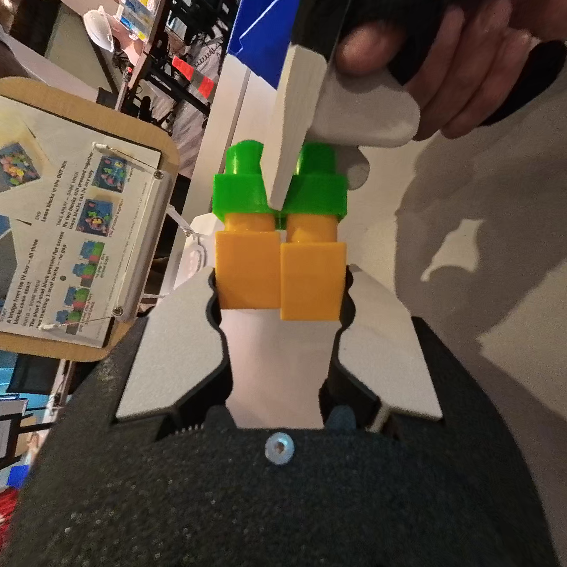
farther-by the spot at pixel (53,368) vs the spot at pixel (267,353) - 199.3 centimetres
the framed instruction card @ (76,221) depth - 31.3 centimetres
closer to viewer the spot at pixel (542,502) vs the spot at pixel (308,358) - the spot at pixel (542,502)
